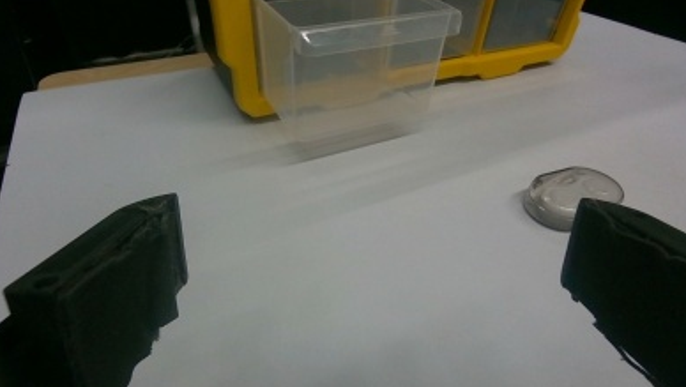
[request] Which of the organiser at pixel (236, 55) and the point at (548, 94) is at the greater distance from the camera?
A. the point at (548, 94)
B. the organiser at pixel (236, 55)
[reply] A
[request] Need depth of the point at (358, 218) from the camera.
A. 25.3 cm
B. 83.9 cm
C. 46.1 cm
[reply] A
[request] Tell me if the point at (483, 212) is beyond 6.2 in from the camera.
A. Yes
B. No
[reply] A
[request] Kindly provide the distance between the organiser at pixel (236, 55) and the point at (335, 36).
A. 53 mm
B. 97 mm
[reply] B
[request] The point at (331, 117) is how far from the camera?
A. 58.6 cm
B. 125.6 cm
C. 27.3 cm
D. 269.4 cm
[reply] C
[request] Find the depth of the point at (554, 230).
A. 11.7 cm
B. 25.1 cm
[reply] B
